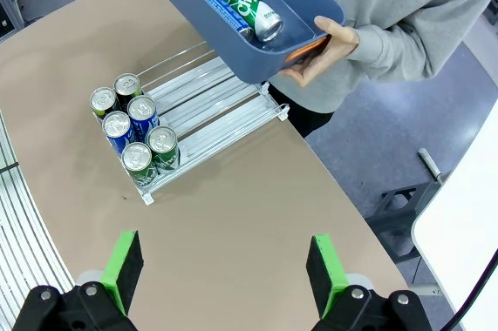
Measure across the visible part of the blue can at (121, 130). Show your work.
True size ≈ 5.0 cm
Endpoints: (107, 138), (132, 125)
Size in the image = √((132 − 107)² + (138 − 125)²) = 28 px
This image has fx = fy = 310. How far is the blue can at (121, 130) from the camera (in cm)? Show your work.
Distance = focal length × true size / size in the image = 310 × 5.0 / 28 = 55.4 cm
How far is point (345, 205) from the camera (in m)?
0.667
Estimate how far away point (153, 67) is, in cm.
74.8
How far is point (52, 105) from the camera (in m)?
0.691
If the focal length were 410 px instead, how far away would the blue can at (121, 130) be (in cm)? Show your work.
Distance = focal length × true size / size in the image = 410 × 5.0 / 28 = 73.2 cm
